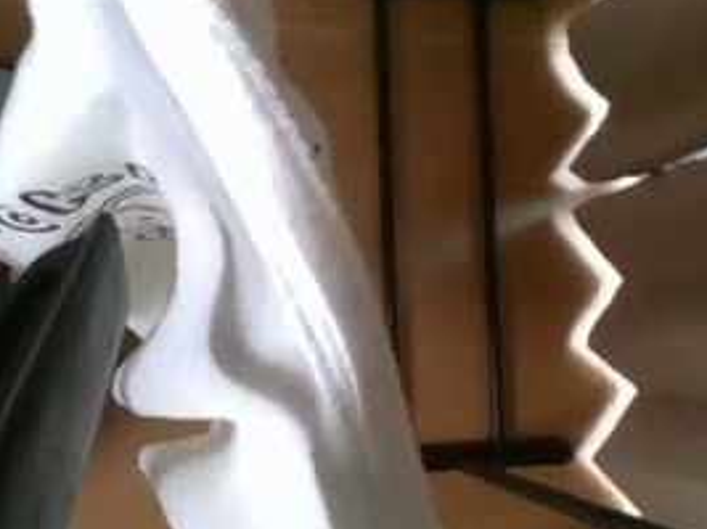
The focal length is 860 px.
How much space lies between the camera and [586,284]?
4.660ft

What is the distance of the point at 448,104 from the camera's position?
1.389 metres

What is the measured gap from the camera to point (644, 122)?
125.1 cm

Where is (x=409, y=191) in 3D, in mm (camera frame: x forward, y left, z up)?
(1361, -90, 116)

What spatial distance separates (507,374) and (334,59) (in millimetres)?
569

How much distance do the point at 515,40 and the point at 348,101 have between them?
0.309 meters

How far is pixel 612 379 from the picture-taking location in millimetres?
1401

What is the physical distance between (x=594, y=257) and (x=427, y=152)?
0.331 m

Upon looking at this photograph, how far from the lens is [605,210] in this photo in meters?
1.315

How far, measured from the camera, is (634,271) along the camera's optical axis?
4.372 ft

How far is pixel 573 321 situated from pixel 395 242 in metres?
0.330

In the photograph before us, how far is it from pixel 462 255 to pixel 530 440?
317 mm

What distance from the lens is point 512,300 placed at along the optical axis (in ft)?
4.550

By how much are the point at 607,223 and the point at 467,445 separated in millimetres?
411

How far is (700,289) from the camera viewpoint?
115.7 cm

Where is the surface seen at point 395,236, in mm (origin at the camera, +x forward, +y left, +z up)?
(1348, -68, 44)

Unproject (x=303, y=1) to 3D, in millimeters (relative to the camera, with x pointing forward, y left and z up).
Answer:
(1350, 77, 411)

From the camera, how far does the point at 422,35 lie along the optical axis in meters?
1.389
